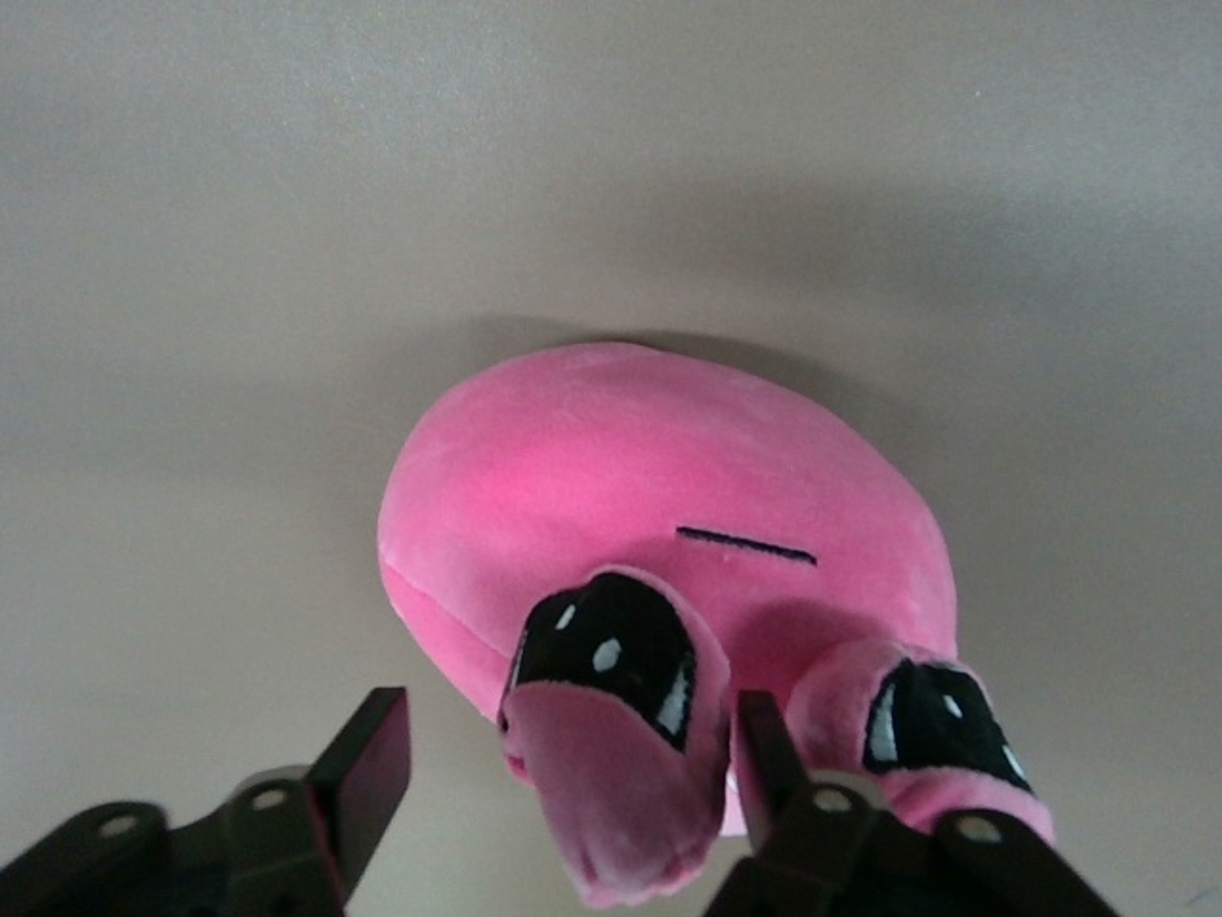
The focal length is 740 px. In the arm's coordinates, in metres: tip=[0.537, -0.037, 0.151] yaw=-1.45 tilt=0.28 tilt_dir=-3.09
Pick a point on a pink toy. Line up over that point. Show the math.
Pink toy: pixel (631, 533)
Where the gripper would land: (599, 477)
Offset right in the picture ≈ 0.014 m
Offset up in the picture ≈ 0.039 m, ignoring height (the point only appears below the landing spot because of the viewpoint)
Picture right, in the arm's axes = (cos(yaw), sin(yaw)) = (cos(-1.45), sin(-1.45)) = (0.121, -0.993)
Picture up, in the arm's axes = (-sin(yaw), cos(yaw)) = (0.993, 0.121)
Move = offset right × picture right + offset up × picture up = 0.014 × (0.121, -0.993) + 0.039 × (0.993, 0.121) = (0.040, -0.009) m
Goal = tip + move = (0.537, -0.037) + (0.040, -0.009) = (0.577, -0.046) m
Length of the move = √(0.040² + (-0.009)²) = 0.041 m
Lined up already (within 0.02 m)? 0.041 ≥ 0.02, so no
